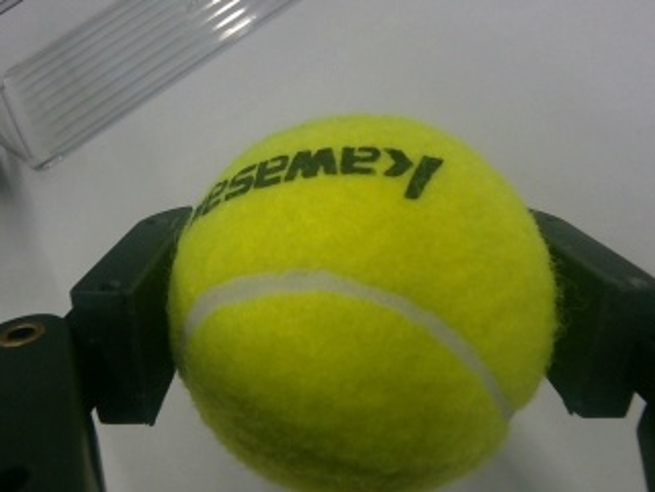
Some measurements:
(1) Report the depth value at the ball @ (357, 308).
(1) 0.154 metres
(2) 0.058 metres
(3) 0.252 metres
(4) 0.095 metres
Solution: 2
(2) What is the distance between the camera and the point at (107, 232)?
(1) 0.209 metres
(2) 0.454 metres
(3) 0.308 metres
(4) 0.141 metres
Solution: 1
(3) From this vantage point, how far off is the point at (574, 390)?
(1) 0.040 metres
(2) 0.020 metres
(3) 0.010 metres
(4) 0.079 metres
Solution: 4
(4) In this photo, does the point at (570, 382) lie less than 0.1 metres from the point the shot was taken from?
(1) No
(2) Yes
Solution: 2
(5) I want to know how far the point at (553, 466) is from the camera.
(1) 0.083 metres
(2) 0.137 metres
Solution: 2
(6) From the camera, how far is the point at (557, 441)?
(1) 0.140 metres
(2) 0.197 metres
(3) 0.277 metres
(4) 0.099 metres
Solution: 1
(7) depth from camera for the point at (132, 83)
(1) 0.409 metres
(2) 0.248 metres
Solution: 2
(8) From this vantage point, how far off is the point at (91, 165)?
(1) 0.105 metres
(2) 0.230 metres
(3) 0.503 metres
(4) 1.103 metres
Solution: 2
